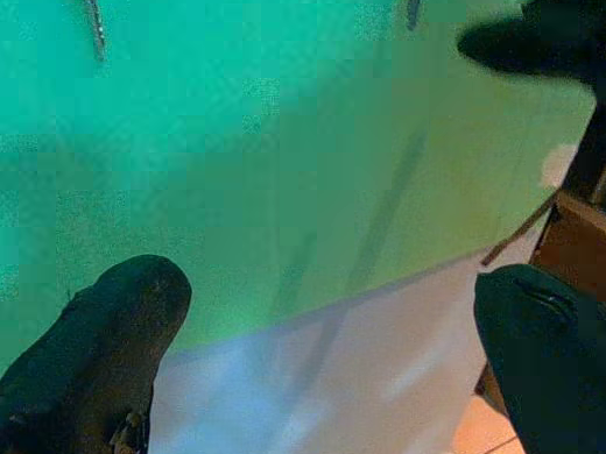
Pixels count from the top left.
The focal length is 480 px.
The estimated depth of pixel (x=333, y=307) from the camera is 42.0 cm.
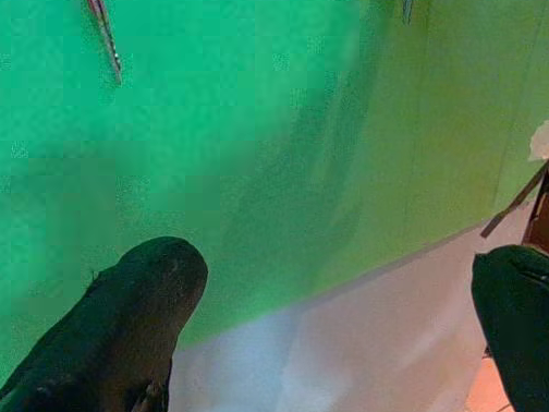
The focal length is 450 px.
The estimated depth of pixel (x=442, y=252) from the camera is 46.6 cm.
